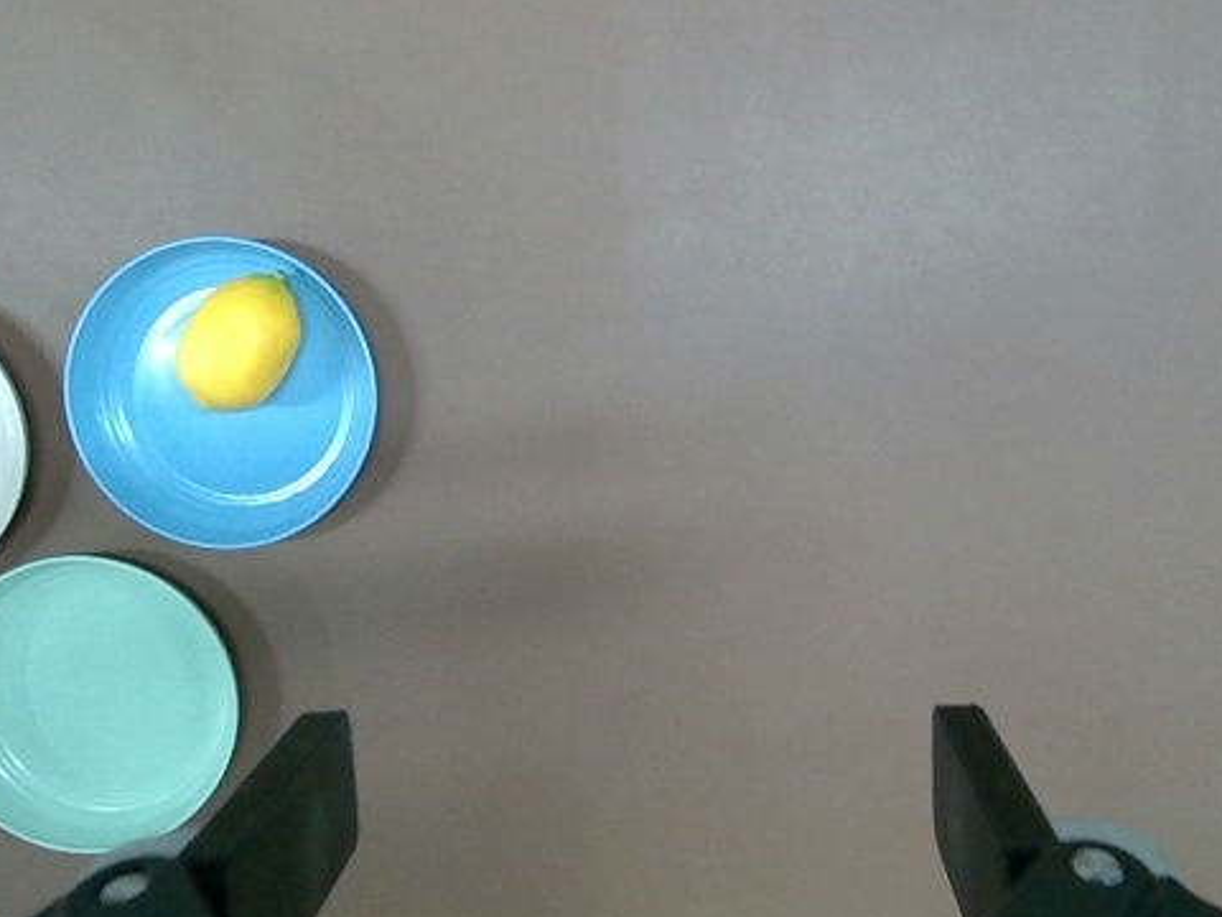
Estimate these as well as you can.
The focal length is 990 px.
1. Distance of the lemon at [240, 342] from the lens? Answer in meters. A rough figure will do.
0.57 m
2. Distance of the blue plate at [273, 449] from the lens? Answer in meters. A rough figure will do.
0.64 m
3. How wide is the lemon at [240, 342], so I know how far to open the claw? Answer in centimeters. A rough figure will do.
8 cm
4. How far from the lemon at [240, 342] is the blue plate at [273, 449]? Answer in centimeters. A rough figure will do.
9 cm
